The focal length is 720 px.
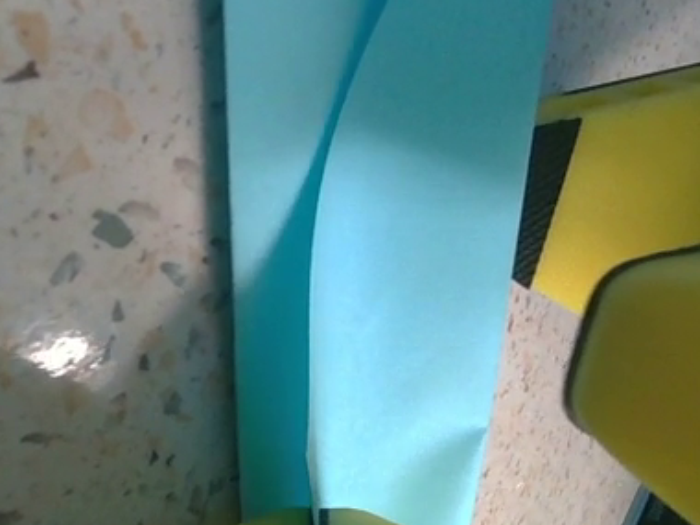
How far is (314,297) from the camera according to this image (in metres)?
0.089

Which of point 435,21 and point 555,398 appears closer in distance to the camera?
point 435,21

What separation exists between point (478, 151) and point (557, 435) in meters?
0.137

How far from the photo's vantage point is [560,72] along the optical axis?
159mm

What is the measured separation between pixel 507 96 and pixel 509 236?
23mm

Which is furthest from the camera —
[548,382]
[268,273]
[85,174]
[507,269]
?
[548,382]

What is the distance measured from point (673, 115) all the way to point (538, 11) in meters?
0.029

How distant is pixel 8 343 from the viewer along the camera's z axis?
2.32 inches

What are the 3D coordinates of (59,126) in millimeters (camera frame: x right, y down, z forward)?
(-25, -12, 60)

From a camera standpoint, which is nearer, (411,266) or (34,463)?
(34,463)

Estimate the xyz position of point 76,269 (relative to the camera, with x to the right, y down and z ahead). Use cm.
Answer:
(-2.5, 0.1, 6.4)

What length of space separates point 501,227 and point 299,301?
4.4 centimetres

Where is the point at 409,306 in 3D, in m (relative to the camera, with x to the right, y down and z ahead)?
(0.008, 0.006, 0.104)

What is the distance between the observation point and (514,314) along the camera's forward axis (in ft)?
0.540

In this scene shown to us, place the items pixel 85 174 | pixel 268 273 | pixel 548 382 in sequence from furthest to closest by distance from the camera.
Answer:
pixel 548 382 → pixel 268 273 → pixel 85 174

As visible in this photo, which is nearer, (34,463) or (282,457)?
(34,463)

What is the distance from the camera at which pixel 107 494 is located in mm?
71

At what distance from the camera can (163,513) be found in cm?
7.9

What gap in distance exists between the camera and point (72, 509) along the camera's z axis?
68 millimetres

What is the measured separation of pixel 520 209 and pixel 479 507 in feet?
0.280

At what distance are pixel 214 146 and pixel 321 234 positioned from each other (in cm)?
1.9

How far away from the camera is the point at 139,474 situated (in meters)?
0.075

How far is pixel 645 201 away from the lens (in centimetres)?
12.3
